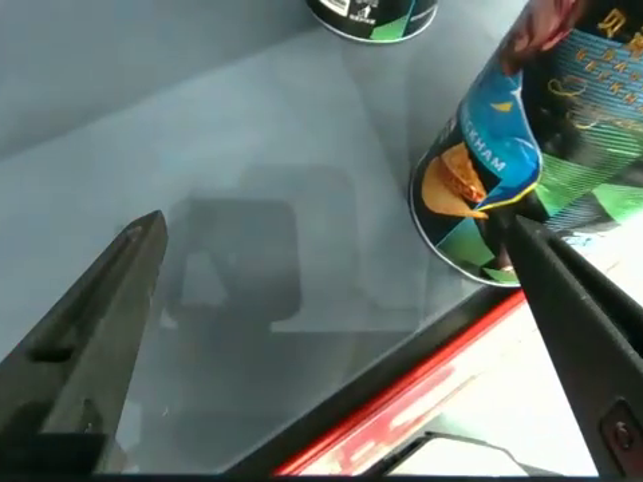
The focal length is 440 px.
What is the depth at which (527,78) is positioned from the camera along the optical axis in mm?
111

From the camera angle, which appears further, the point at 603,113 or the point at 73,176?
the point at 73,176

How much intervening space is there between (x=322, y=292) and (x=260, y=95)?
3.70 inches

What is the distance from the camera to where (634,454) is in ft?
0.254

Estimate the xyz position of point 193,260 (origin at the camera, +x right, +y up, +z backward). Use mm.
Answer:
(-47, -7, -160)

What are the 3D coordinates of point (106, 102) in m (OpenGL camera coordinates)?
(-0.092, 0.059, -0.184)

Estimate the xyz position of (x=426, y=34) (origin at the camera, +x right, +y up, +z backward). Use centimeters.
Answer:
(5.2, 10.3, -22.0)

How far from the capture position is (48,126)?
17.6 cm

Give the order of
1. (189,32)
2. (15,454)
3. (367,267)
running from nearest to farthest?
1. (15,454)
2. (367,267)
3. (189,32)

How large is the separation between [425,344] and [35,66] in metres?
0.201

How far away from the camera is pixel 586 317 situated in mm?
91

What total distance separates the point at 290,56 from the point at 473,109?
0.340 feet

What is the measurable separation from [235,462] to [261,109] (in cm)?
13.9

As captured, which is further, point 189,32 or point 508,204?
point 189,32

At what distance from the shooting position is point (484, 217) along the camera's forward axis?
5.63 inches

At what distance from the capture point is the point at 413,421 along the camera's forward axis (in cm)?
15.6

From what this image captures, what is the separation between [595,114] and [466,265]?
75mm

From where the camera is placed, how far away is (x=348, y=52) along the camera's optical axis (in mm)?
209

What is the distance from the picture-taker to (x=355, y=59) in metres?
0.208

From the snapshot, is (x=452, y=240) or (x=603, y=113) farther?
(x=452, y=240)

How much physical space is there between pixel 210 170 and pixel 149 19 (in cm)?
9.0

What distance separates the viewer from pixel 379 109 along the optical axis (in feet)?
0.649

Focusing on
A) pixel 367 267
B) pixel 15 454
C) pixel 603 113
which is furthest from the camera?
pixel 367 267
